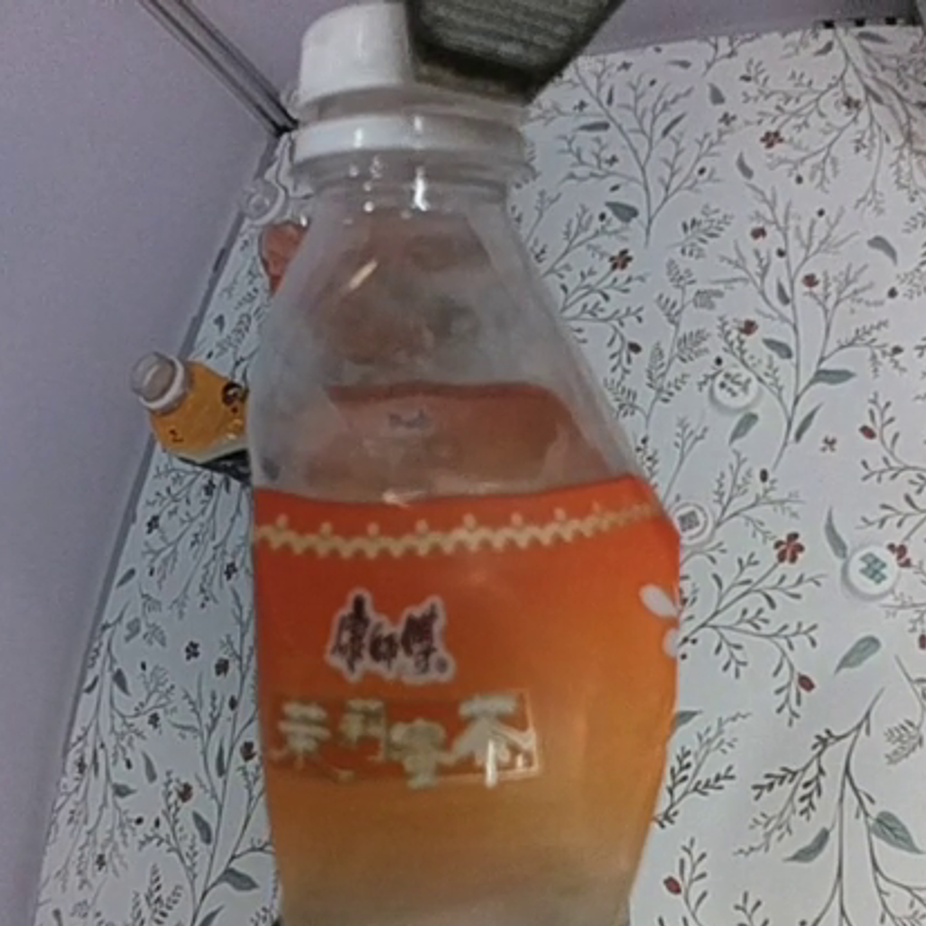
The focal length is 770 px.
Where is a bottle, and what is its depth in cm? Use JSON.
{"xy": [469, 548], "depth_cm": 6.0}
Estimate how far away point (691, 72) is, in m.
0.560
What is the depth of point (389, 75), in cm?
7.6
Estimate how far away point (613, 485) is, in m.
0.067
